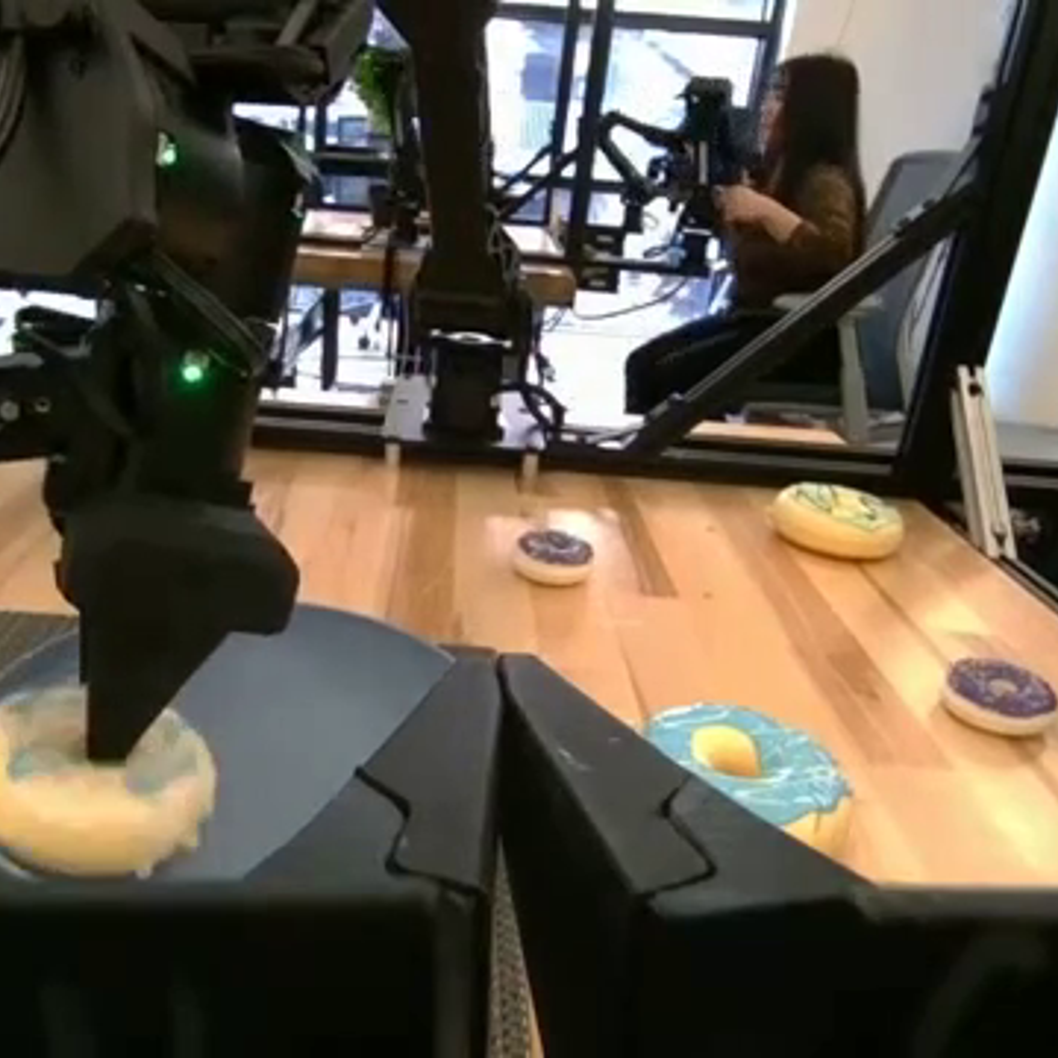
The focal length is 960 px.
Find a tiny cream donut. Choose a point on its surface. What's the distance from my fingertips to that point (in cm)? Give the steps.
Where the fingertips would meet: pixel (504, 705), depth: about 11.0 cm
Tiny cream donut: pixel (841, 524), depth: about 61.8 cm
Forward = object depth - fingertip depth = 61.8 - 11.0 = 50.8 cm
Right of the fingertips: about 26.7 cm
Down from the fingertips: about -2.9 cm
Straight-line distance = sqrt(forward^2 + right^2 + down^2) = sqrt(50.8^2 + 26.7^2 + (-2.9)^2) = 57.5 cm
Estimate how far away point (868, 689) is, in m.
0.468
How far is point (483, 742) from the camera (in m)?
0.081
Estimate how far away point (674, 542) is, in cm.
63.3
